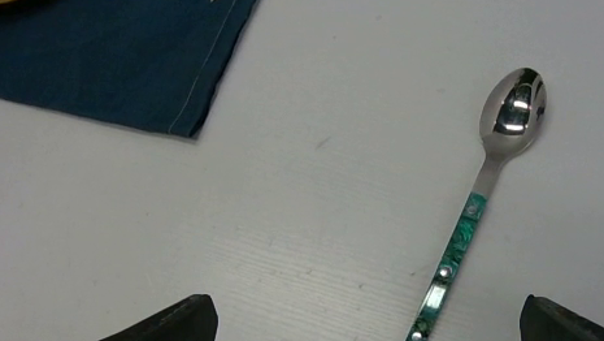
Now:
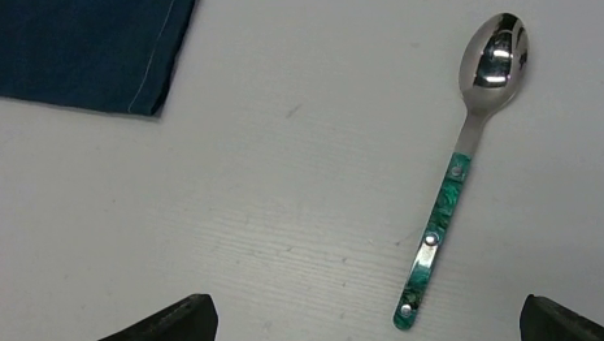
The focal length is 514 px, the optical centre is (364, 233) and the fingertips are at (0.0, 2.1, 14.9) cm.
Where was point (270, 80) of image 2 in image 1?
[303, 112]
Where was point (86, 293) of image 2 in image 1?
[111, 300]
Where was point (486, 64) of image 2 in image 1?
[506, 113]
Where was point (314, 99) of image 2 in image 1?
[343, 133]
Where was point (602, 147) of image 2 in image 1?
out of view
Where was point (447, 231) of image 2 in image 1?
[460, 265]
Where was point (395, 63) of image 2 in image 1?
[421, 105]
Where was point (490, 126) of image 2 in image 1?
[506, 170]
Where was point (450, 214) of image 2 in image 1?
[464, 249]
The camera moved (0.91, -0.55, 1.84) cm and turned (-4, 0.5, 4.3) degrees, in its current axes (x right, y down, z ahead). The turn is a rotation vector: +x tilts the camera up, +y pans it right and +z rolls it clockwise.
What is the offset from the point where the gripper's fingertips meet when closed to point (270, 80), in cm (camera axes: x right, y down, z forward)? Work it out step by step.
Match in image 1: (303, 112)
Lens distortion: small
With the camera's turn undone = (303, 112) rotated by (4, -0.5, -4.3) degrees = (287, 79)
Parallax in x = 287 − 270 = 17 px
Pixels from centre = 287 − 364 = -77 px
Depth = (focal length × move right − pixels from centre × move ahead) ÷ parallax = (514 × 0.91 − (-77) × 1.84) ÷ 17 = (467.74 − (-141.68)) ÷ 17 = 609.42 ÷ 17 = 35.8 cm
Right of the camera = (x − centre x) × depth ÷ focal length = (270 − 364) × 35.8 ÷ 514 = -6.5 cm
Down from the camera = (y − centre y) × depth ÷ focal length = (80 − 233) × 35.8 ÷ 514 = -10.7 cm
From the fingertips = (right, down, depth) − fingertips = (-6.5, -10.7, 35.8) − (0.0, 2.1, 14.9) = (-6.5, -12.8, 20.9) cm
Between the fingers? no
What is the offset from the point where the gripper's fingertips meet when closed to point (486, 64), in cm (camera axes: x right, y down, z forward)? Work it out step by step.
Match in image 1: (506, 113)
Lens distortion: small
With the camera's turn undone = (506, 113) rotated by (4, -0.5, -4.3) degrees = (493, 64)
Parallax in x = 493 − 486 = 7 px, too small to triangulate
Depth by eye ≈ 32.5 cm
Right of the camera = (x − centre x) × depth ÷ focal length = (486 − 364) × 32.5 ÷ 514 = 7.7 cm
Down from the camera = (y − centre y) × depth ÷ focal length = (64 − 233) × 32.5 ÷ 514 = -10.7 cm
From the fingertips = (right, down, depth) − fingertips = (7.7, -10.7, 32.5) − (0.0, 2.1, 14.9) = (7.7, -12.8, 17.6) cm
Between the fingers? no
